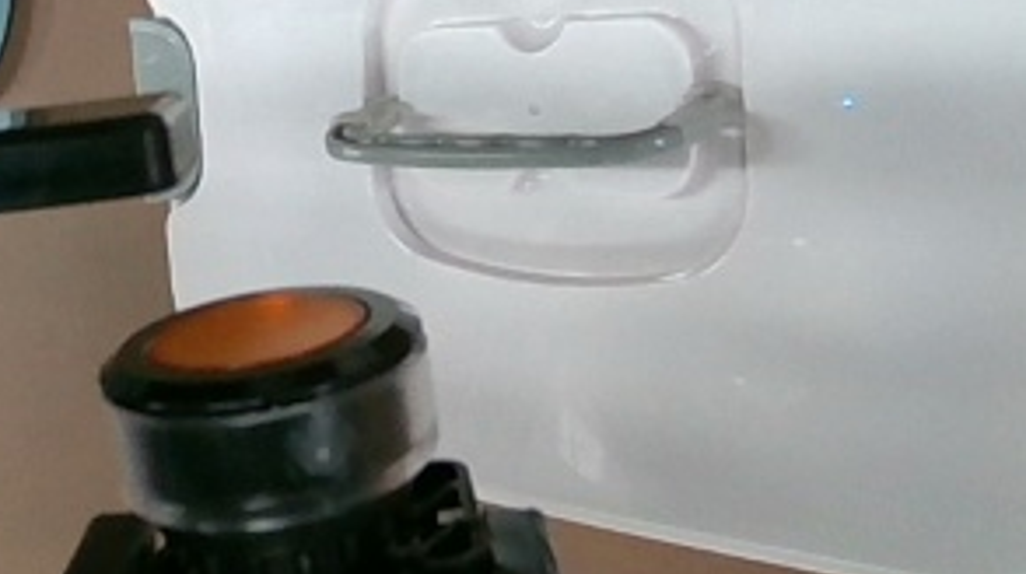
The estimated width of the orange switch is 31 millimeters.
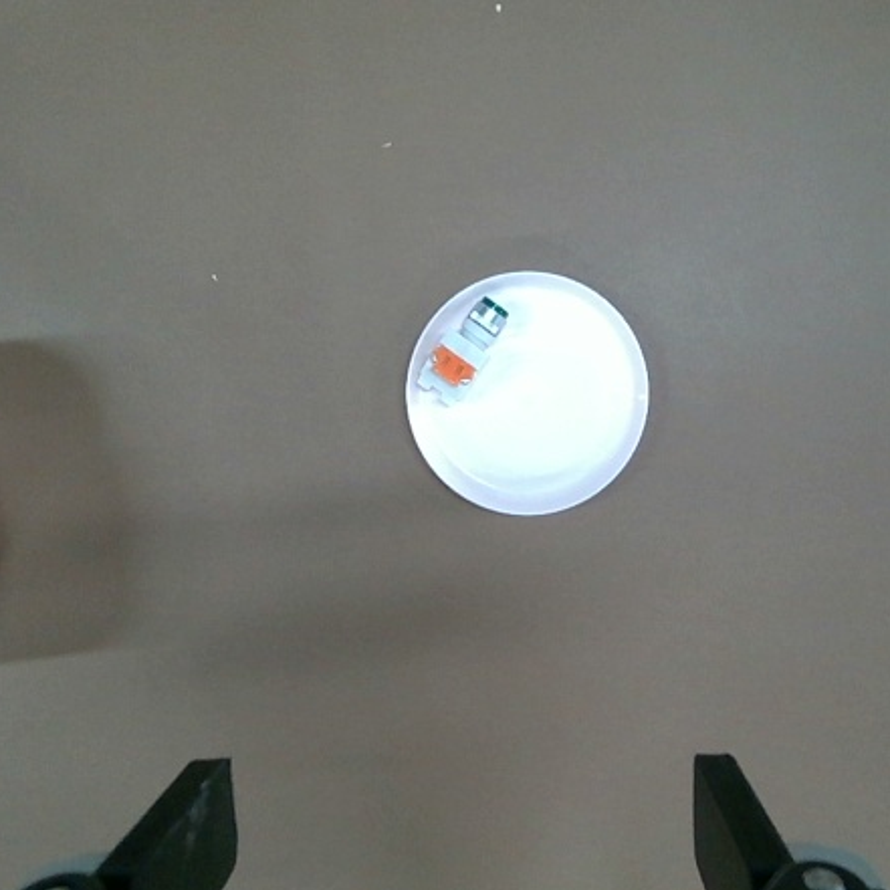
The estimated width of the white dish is 186 millimeters.
